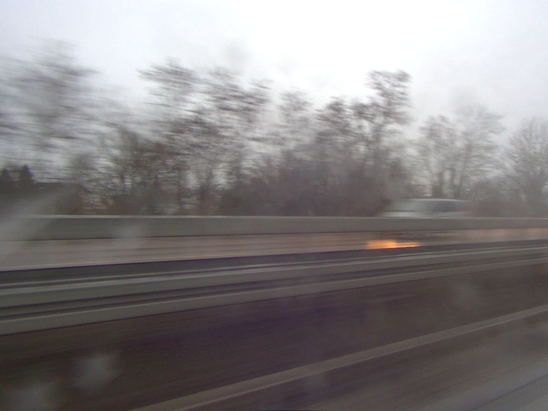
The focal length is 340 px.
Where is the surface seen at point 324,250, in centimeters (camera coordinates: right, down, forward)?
(73, 62, 479)

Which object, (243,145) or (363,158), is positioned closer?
(243,145)

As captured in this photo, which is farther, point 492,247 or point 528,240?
point 528,240

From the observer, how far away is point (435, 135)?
29.9m

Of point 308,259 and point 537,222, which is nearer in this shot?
point 308,259

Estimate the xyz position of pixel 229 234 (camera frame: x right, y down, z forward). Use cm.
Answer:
(-45, 29, 352)

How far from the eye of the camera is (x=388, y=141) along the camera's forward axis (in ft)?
81.6

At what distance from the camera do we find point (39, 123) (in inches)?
630

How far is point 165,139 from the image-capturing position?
77.3 feet

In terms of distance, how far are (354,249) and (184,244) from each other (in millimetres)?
2637

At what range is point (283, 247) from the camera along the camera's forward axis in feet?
12.9

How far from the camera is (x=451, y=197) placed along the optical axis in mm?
31301

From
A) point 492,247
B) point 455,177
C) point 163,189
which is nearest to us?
point 492,247

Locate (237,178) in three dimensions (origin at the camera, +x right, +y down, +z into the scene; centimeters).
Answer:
(-234, -164, 2182)

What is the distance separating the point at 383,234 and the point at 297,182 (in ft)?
61.9

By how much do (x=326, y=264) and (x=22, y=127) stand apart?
17.4 meters

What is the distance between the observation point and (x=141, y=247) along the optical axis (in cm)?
323

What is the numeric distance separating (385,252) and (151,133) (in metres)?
16.6

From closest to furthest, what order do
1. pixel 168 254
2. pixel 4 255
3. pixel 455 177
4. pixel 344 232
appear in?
pixel 4 255
pixel 168 254
pixel 344 232
pixel 455 177

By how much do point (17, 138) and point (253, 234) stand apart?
1839 cm

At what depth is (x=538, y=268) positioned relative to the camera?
7567mm

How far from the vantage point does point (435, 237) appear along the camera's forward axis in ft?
19.3

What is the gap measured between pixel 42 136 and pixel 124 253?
53.6 feet
